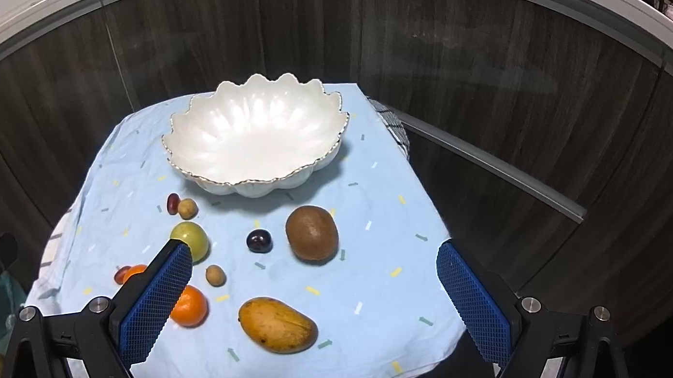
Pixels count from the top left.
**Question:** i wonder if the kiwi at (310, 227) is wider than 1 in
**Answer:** Yes

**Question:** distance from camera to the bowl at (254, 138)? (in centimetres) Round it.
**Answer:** 50 cm, roughly.

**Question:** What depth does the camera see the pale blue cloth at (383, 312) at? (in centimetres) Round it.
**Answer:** Its depth is about 26 cm.

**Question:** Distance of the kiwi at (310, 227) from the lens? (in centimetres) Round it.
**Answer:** 30 cm.

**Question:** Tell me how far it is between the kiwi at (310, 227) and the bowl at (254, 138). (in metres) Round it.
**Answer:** Roughly 0.24 m.

